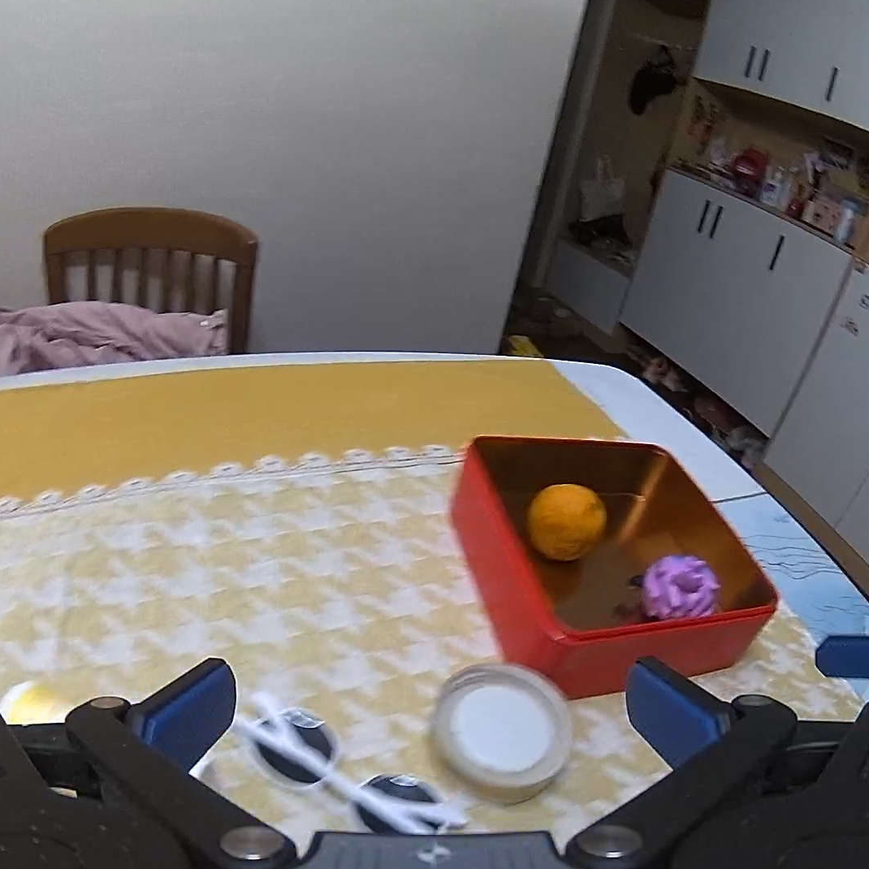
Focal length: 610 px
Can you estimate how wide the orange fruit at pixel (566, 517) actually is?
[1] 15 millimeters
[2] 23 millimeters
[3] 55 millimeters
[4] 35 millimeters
3

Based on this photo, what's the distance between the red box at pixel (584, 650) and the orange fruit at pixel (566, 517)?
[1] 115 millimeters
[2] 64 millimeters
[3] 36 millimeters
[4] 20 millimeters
1

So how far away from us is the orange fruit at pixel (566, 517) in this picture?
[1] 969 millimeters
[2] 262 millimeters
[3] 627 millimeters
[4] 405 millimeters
4

